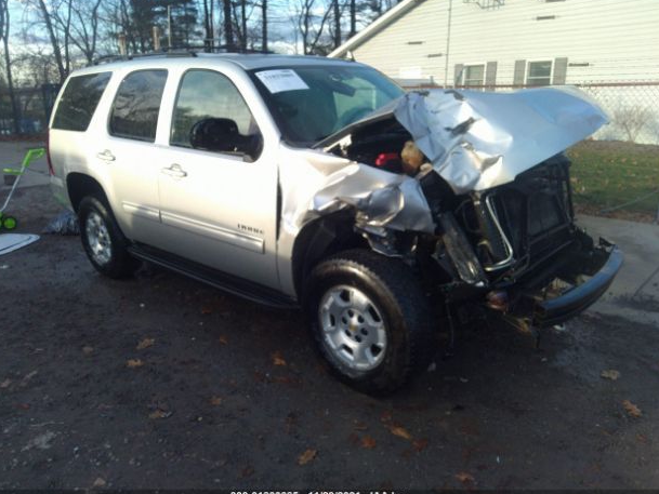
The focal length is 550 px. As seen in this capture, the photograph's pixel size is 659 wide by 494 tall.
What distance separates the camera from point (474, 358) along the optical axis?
3831mm

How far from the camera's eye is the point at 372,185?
294 cm

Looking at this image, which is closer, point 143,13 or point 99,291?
point 99,291

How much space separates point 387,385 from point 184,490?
1.20 metres

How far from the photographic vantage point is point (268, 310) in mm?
4622

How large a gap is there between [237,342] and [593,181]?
764 centimetres

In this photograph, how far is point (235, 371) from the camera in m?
3.69

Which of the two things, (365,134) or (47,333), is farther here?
(47,333)

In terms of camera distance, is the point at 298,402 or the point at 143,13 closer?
the point at 298,402

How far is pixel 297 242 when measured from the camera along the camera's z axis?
3.44m

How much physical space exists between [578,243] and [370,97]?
72.3 inches

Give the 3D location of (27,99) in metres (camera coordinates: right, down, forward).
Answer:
(-12.92, -6.30, 23.36)

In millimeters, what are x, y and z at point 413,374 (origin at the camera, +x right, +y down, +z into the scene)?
(469, 710, 3066)

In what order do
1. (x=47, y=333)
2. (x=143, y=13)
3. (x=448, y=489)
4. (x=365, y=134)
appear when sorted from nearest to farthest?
(x=448, y=489) < (x=365, y=134) < (x=47, y=333) < (x=143, y=13)

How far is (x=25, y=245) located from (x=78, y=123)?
2248 mm

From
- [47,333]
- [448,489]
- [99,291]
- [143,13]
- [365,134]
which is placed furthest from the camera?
[143,13]

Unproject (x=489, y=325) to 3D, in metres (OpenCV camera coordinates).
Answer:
(1.25, 0.61, 4.30)

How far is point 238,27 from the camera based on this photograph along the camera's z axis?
124 feet

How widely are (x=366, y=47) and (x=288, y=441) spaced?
69.3 feet

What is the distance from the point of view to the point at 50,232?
23.4ft

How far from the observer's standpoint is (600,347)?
155 inches

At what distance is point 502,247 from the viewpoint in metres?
2.98

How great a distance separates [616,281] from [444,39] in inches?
653
